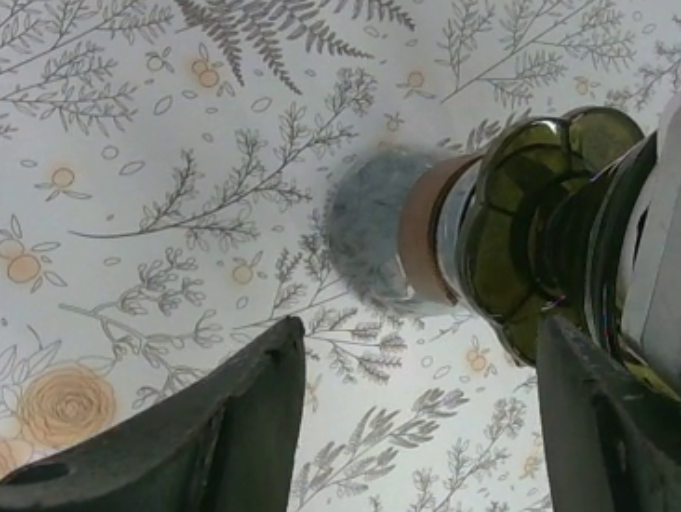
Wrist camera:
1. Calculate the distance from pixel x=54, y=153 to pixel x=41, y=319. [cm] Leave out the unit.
7.2
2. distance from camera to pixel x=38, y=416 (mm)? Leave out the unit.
336
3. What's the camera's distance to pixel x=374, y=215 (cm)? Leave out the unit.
37.9
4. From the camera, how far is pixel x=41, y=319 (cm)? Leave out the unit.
33.4
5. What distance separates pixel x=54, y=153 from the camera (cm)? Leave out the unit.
33.1
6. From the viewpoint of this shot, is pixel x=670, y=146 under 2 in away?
no
